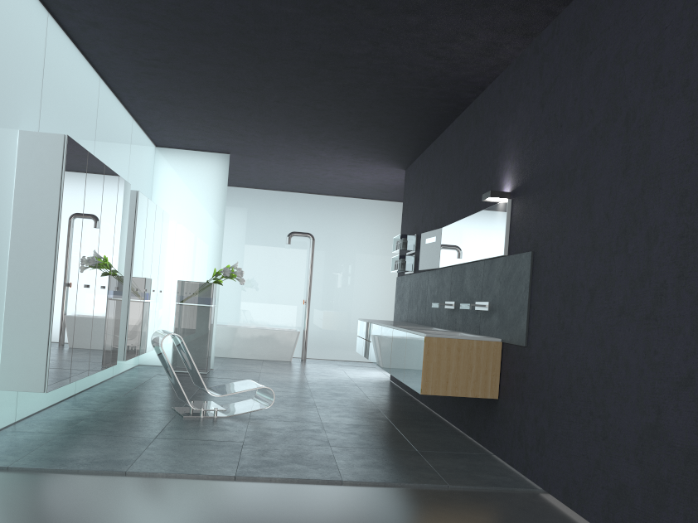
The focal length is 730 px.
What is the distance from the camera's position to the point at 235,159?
13.6 m

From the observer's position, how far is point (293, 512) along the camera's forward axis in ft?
14.8

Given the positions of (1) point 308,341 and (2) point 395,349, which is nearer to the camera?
(2) point 395,349

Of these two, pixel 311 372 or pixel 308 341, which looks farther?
pixel 308 341

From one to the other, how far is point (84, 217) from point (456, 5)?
3.93 m

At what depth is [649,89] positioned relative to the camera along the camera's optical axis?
14.4ft

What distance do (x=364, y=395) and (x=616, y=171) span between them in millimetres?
6539

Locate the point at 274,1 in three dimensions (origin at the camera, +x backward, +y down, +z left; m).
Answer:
(-6.29, -2.18, 0.62)

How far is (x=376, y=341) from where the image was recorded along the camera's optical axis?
32.2 feet

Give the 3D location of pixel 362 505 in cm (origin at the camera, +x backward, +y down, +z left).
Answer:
(-479, 161, -9)

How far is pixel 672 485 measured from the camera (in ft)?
12.2

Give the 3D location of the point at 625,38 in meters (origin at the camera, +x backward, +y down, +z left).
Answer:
(-4.77, -1.44, -1.79)

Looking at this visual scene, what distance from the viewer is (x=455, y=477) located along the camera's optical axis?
224 inches

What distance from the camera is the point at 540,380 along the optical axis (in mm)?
5725

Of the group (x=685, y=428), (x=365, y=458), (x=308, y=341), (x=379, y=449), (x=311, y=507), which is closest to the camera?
(x=685, y=428)

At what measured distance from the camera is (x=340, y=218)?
17017 millimetres

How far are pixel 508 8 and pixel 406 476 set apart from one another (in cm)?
383

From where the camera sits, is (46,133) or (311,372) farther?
(311,372)

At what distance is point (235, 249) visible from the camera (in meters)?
16.8

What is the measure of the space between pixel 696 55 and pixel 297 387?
8.16m

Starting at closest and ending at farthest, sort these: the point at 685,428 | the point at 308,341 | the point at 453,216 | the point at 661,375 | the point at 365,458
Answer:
the point at 685,428 < the point at 661,375 < the point at 365,458 < the point at 453,216 < the point at 308,341

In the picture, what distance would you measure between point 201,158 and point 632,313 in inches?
388

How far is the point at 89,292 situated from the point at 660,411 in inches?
222
